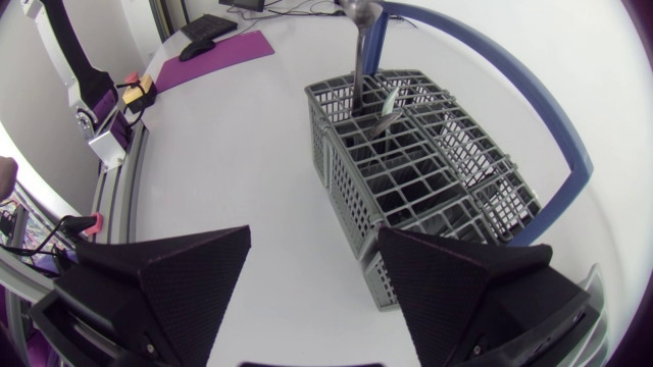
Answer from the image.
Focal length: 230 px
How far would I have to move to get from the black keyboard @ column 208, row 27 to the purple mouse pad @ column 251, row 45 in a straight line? 35.3 centimetres
